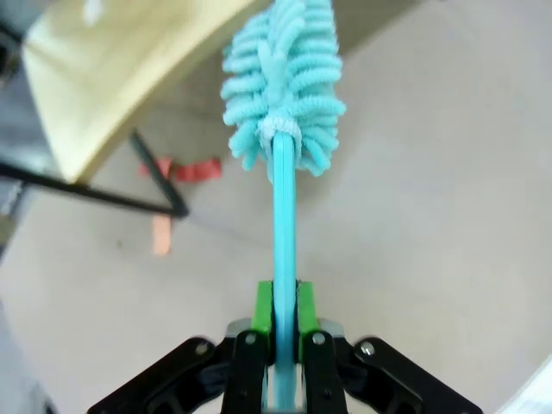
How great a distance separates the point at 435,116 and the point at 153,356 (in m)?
0.394

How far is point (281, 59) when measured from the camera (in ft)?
0.428

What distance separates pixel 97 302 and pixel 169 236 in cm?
13.5

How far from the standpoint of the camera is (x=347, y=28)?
304 mm

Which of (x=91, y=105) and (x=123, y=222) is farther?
(x=123, y=222)

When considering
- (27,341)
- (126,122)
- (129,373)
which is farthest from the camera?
(27,341)

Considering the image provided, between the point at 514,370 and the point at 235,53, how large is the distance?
37.5cm

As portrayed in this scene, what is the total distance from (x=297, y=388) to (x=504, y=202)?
0.267 metres

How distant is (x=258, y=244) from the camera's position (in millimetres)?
296

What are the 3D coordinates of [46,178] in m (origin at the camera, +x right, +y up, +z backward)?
(-0.132, 0.019, -0.141)

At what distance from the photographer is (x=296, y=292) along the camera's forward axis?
13.2cm

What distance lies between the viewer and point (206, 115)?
323mm

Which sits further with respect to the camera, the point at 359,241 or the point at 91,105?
the point at 359,241

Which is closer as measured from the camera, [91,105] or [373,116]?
[91,105]

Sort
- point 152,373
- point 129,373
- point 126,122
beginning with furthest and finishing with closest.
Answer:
1. point 129,373
2. point 126,122
3. point 152,373

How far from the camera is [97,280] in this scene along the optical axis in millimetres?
328

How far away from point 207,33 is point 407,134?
0.692 ft

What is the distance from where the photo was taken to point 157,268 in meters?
0.314

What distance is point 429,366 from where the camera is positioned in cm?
25.2

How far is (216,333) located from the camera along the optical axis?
0.965 feet

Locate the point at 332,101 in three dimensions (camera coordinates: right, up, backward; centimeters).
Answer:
(2.4, 5.1, -13.7)

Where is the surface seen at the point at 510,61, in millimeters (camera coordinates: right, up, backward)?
(268, 176, -264)

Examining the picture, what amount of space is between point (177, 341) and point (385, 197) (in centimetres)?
25.7
